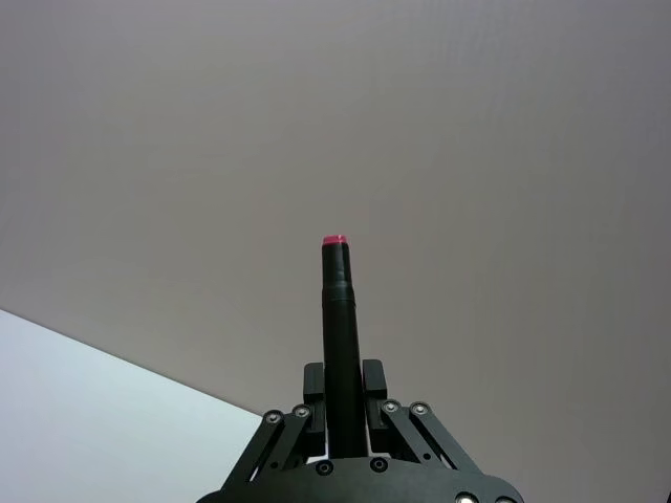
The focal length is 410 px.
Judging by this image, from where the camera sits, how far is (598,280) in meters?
0.313

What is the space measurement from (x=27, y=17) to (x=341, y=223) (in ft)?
1.588

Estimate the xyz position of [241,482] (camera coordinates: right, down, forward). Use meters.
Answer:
(-0.025, 0.061, 0.109)

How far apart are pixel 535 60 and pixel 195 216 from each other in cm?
35.3

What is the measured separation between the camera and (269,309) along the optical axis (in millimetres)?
429

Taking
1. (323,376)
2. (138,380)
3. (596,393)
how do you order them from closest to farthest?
(323,376)
(596,393)
(138,380)

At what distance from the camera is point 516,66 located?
323 millimetres

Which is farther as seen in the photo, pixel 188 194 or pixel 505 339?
pixel 188 194

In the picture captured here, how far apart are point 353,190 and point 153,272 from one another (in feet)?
0.860

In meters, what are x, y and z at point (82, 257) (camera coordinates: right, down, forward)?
(-0.318, 0.007, 0.517)

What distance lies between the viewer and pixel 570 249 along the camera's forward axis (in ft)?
1.046

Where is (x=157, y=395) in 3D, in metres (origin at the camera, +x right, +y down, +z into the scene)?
(-0.184, 0.150, 0.428)

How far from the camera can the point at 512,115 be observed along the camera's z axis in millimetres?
327

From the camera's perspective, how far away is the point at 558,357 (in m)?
0.328

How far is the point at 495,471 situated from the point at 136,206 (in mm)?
458

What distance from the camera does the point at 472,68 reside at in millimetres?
335

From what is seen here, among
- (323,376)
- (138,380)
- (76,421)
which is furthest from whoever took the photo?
(138,380)

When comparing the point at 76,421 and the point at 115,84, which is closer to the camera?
the point at 76,421

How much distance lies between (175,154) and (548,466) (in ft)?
1.528

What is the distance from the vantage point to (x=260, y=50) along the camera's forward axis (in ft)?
1.319

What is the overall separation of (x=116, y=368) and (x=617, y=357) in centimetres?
48.7

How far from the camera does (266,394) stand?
439 millimetres

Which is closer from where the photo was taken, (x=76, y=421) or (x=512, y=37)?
(x=512, y=37)
